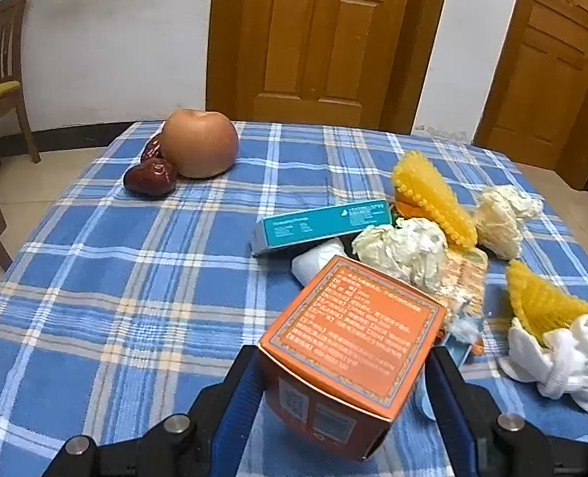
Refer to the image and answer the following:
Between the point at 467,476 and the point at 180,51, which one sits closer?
the point at 467,476

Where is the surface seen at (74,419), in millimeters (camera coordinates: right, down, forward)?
(-122, 92, 150)

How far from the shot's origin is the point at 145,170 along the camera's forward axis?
0.984 feet

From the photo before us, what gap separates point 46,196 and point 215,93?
0.896 m

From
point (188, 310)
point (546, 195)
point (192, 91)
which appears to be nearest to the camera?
point (188, 310)

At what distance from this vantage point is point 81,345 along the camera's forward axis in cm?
18.6

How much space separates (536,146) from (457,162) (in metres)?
2.023

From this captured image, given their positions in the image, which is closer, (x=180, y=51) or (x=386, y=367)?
(x=386, y=367)

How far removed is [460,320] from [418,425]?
0.064 metres

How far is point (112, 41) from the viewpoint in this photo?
1.305 meters

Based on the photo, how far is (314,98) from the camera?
1763 millimetres

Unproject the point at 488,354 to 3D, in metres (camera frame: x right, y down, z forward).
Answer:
(0.123, 0.074, 0.198)

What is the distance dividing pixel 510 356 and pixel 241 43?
5.832 ft

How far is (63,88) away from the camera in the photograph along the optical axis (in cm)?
140.3

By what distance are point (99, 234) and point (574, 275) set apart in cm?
42.3

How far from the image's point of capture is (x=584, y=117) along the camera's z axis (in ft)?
5.428

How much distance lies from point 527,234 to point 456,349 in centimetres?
20.1

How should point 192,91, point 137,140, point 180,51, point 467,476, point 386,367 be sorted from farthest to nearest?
point 192,91
point 180,51
point 137,140
point 386,367
point 467,476

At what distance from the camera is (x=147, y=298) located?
22.0 centimetres

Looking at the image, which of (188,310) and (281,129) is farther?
(281,129)

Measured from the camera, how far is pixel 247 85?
1.721 m

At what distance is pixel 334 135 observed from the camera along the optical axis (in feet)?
1.446

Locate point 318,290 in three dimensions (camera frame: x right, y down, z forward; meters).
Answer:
(0.008, 0.016, 0.112)
